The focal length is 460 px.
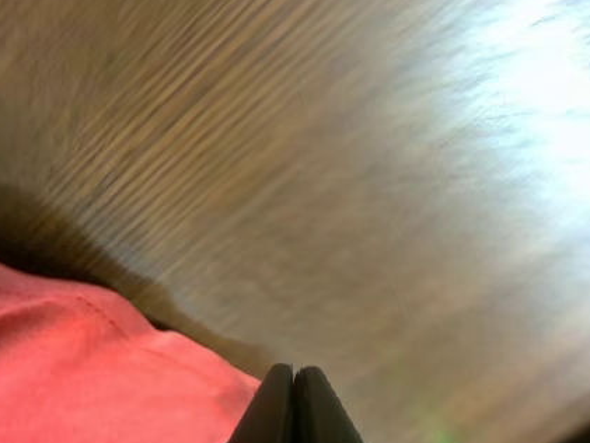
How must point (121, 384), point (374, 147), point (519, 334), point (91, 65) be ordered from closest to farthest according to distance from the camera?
point (91, 65) < point (374, 147) < point (121, 384) < point (519, 334)

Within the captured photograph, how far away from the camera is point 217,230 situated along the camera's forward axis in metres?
0.124

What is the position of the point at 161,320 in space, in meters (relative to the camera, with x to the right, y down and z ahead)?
(-0.040, 0.030, 0.136)

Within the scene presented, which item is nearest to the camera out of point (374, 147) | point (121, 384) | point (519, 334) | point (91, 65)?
point (91, 65)

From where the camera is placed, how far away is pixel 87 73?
0.099 m

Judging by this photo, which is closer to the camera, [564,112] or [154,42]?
[154,42]

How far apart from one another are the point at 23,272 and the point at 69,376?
0.120 ft

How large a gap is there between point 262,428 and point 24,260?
0.087 m

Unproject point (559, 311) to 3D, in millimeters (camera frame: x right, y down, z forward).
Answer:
(97, 33, 167)

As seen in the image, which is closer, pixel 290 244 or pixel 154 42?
pixel 154 42

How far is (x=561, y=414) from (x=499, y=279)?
0.312 feet

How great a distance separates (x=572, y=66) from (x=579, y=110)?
1.3 cm

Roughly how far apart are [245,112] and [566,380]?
174 millimetres

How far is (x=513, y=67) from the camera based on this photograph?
0.116m

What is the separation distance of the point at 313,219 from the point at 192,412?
3.19 inches

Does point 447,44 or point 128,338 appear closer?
point 447,44

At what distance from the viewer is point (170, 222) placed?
0.120 meters

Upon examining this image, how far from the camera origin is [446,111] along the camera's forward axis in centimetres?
11.9

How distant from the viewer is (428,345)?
0.162 metres

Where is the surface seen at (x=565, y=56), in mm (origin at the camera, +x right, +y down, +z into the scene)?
(70, -43, 117)

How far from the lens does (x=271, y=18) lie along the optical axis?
100 mm

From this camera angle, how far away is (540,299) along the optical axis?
0.529 ft

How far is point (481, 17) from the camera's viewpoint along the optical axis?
4.27 inches
